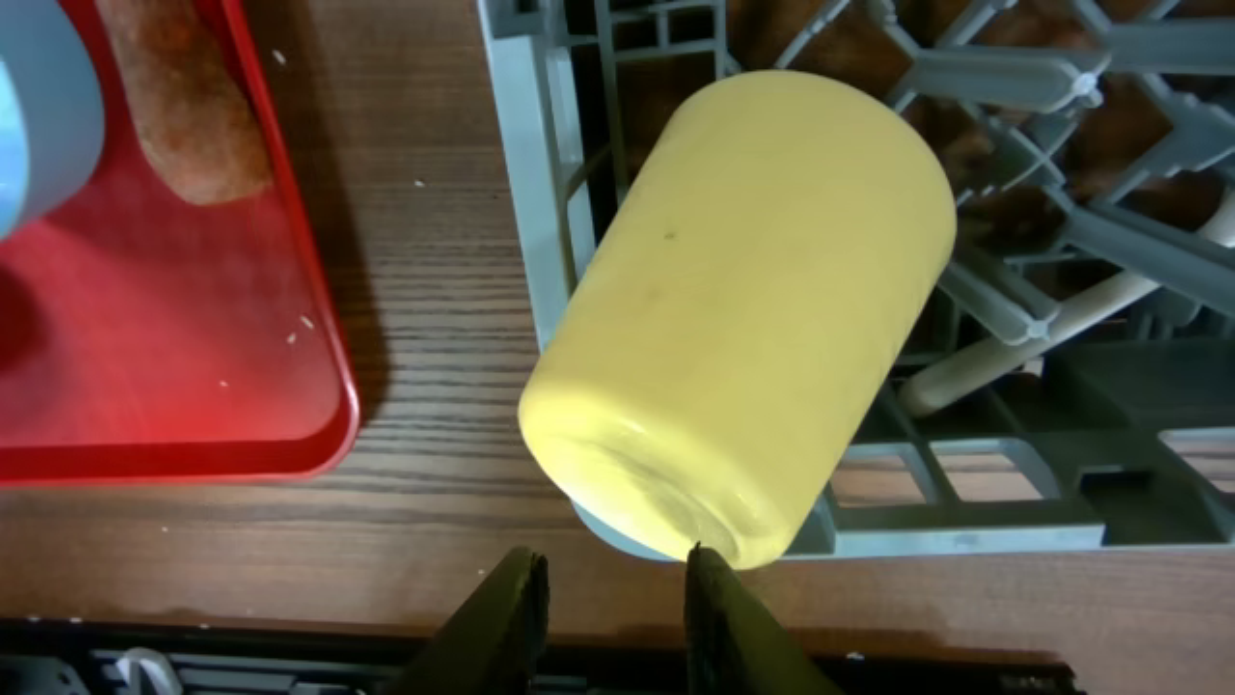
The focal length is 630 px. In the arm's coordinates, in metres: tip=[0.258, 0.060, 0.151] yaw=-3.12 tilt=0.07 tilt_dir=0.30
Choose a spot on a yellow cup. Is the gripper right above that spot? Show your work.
Yellow cup: at (747, 300)
Where the gripper would land: (618, 488)
Offset right in the picture ≈ 0.021 m
Offset up in the picture ≈ 0.034 m
Picture right, in the arm's axes = (cos(yaw), sin(yaw)) = (cos(-3.12), sin(-3.12)) = (-1.000, -0.022)
Picture up, in the arm's axes = (-sin(yaw), cos(yaw)) = (0.022, -1.000)
Move = offset right × picture right + offset up × picture up = 0.021 × (-1.000, -0.022) + 0.034 × (0.022, -1.000) = (-0.020, -0.034) m
Goal = tip + move = (0.258, 0.060) + (-0.020, -0.034) = (0.238, 0.026) m
Distance to move = √((-0.020)² + (-0.034)²) = 0.039 m
Lined up (within 0.02 m)? 0.039 ≥ 0.02, so no
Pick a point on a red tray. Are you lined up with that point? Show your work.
Red tray: at (178, 383)
Where the gripper would land: (618, 488)
Offset right in the picture ≈ -0.212 m
Offset up in the picture ≈ -0.066 m (measured parallel to the ground, though from here the point appears above the landing spot)
Picture right, in the arm's axes = (cos(yaw), sin(yaw)) = (cos(-3.12), sin(-3.12)) = (-1.000, -0.022)
Picture up, in the arm's axes = (-sin(yaw), cos(yaw)) = (0.022, -1.000)
Move = offset right × picture right + offset up × picture up = -0.212 × (-1.000, -0.022) + (-0.066) × (0.022, -1.000) = (0.211, 0.071) m
Goal = tip + move = (0.258, 0.060) + (0.211, 0.071) = (0.469, 0.131) m
Distance to move = √(0.211² + 0.071²) = 0.223 m
Lined up (within 0.02 m)? 0.223 ≥ 0.02, so no
